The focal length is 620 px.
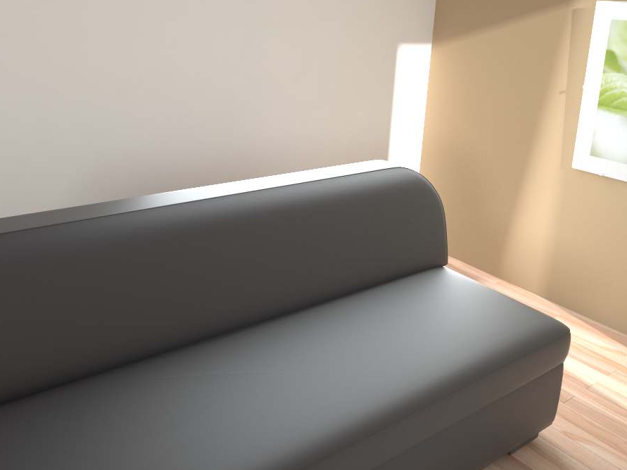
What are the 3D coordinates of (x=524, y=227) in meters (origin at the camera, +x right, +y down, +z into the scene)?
(1.16, -0.04, 3.44)

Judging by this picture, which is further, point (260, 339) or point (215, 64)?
point (215, 64)

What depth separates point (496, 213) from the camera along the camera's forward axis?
3568mm

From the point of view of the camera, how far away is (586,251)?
10.5ft

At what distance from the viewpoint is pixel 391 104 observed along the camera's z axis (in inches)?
143

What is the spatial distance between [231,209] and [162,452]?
0.82 metres

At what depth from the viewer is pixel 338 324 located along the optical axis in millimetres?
2075

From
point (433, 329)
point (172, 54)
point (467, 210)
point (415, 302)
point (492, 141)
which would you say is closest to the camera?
point (433, 329)

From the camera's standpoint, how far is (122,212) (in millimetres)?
1886

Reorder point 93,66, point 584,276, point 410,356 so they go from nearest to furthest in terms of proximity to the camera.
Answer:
point 410,356
point 93,66
point 584,276

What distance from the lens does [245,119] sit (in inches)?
119

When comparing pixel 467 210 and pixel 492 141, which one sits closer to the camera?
pixel 492 141

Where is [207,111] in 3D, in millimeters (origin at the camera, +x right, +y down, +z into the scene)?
(-502, -585, 2887)

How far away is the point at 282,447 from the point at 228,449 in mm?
127

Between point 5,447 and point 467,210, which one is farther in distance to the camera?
point 467,210

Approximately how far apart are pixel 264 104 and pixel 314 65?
362mm

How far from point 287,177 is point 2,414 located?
1.21 meters

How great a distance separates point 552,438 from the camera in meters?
2.38

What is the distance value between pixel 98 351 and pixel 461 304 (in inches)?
48.5

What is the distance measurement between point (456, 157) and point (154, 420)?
2.63 meters

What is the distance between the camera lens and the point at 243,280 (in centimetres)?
202

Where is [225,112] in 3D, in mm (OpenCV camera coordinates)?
(-427, -593, 2946)

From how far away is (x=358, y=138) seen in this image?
355 cm
